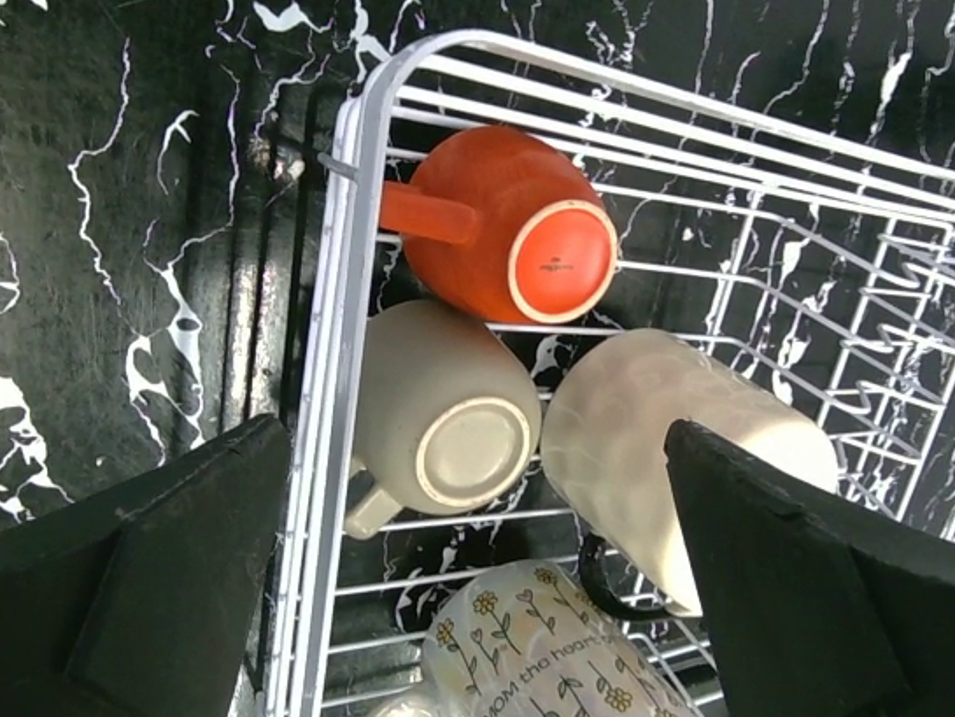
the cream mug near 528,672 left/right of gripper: Right
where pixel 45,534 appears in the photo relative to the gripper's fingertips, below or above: Below
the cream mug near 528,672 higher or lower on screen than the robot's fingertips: Lower
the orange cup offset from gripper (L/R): Right 0.7 centimetres
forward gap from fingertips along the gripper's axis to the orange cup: 6.7 centimetres
